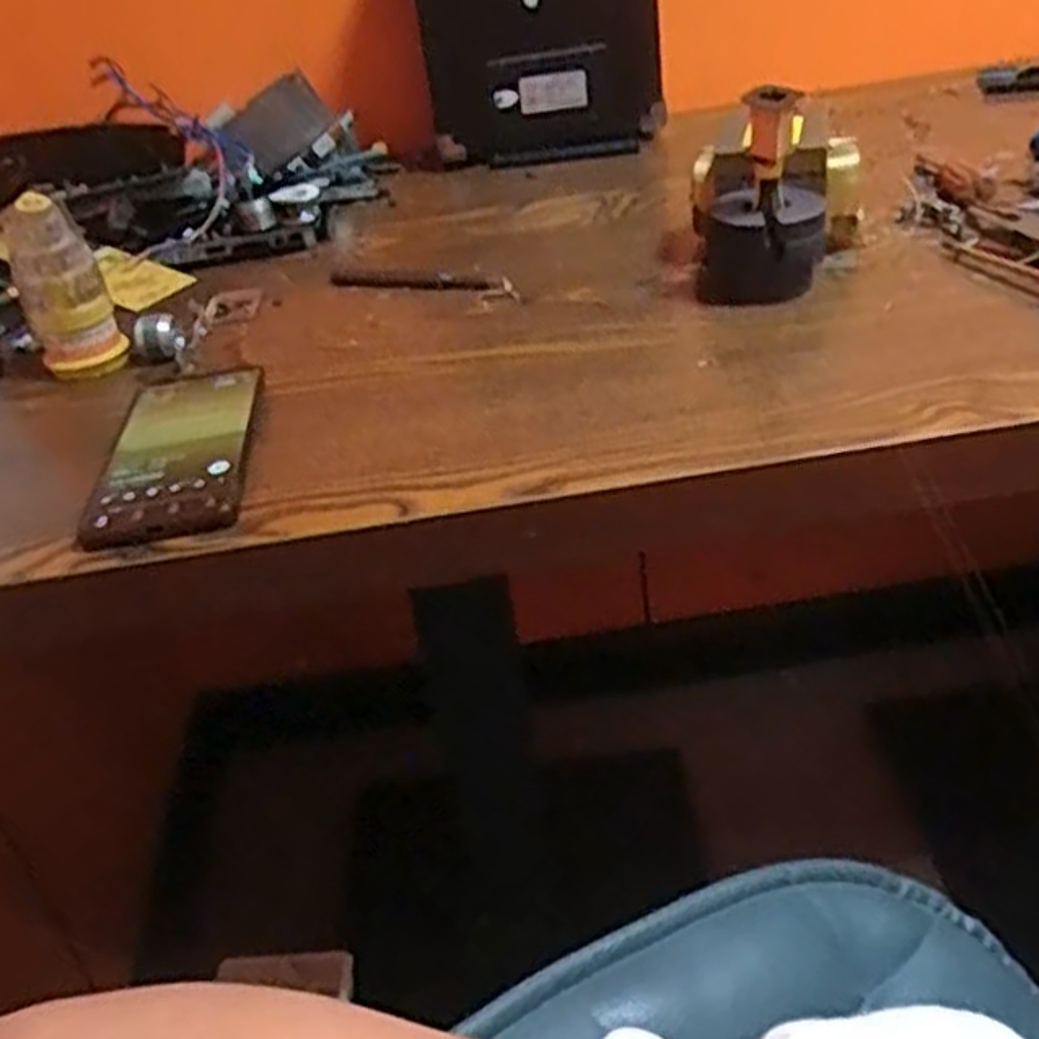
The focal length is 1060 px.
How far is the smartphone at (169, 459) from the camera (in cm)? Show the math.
Opposite edges: (78, 544), (261, 371)
True size across the view ≈ 12.7 cm
Apparent size = √((261 − 78)² + (544 − 371)²) = 252 px
Distance from the camera = focal length × true size / apparent size = 1060 × 12.7 / 252 = 53.4 cm
